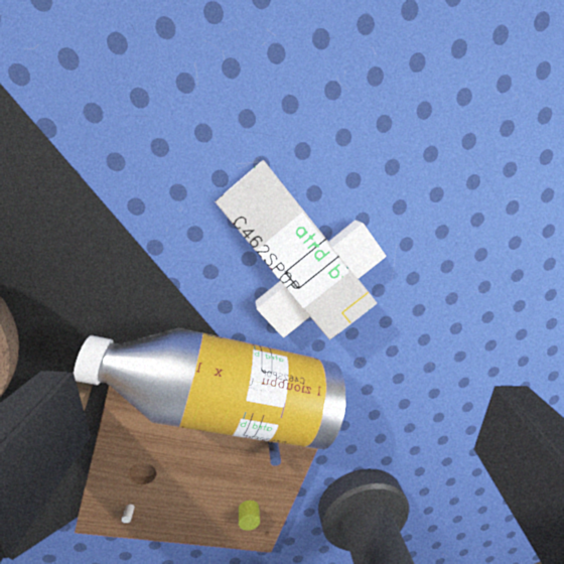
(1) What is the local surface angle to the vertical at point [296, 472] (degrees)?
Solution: 90
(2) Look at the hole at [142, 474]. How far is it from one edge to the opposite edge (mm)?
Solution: 24
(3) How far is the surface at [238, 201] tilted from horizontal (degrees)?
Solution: 12
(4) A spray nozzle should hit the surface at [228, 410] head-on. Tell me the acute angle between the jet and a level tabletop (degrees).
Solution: 84
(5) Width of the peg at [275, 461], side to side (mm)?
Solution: 9
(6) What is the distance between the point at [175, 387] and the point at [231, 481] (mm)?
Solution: 153
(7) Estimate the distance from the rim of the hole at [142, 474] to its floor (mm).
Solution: 8
